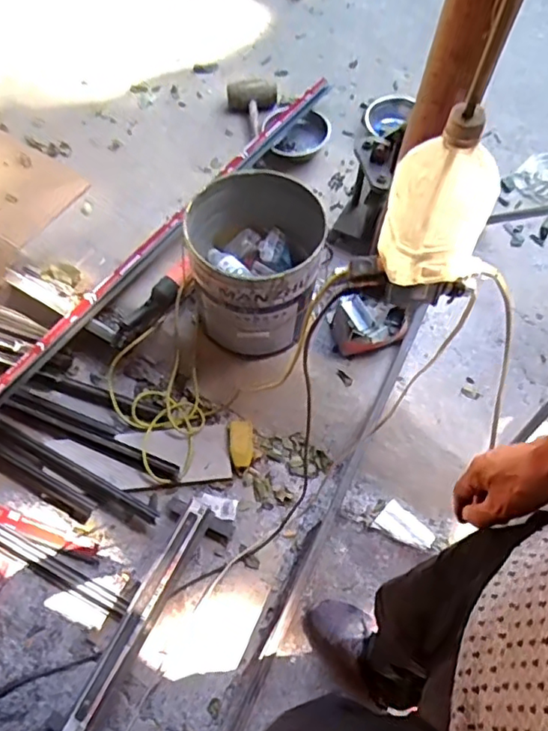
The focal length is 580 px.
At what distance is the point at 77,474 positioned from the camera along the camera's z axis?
1275 mm

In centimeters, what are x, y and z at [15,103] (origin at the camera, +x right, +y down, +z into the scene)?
(-71.9, -72.7, 164.5)

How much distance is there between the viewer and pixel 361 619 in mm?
1162

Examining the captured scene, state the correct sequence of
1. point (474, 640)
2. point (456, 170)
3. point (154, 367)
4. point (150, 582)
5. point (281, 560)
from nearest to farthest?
point (474, 640)
point (456, 170)
point (150, 582)
point (281, 560)
point (154, 367)

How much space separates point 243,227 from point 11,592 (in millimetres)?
920

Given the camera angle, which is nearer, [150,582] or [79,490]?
[150,582]

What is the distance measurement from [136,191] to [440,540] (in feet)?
3.75

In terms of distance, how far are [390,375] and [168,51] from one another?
1263 mm

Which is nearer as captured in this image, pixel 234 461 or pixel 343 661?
pixel 343 661

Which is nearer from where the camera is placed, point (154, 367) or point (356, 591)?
point (356, 591)

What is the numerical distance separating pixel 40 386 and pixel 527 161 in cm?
145.0

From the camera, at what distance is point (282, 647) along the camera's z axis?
1177 mm

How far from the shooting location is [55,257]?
1463mm

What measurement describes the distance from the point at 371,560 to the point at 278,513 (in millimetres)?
223

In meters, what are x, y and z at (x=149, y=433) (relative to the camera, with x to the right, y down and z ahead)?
(-0.283, 0.155, 1.322)

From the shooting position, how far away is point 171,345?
54.53 inches

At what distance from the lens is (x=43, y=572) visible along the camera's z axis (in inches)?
47.71

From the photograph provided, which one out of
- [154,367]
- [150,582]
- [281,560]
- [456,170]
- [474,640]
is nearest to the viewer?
[474,640]

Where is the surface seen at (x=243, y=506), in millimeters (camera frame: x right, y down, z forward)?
(-68, 316, 1294)

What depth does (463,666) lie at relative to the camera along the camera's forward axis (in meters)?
0.42

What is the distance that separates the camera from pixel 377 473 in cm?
131.7

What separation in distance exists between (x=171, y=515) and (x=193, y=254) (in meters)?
0.56

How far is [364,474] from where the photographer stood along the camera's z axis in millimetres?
1315
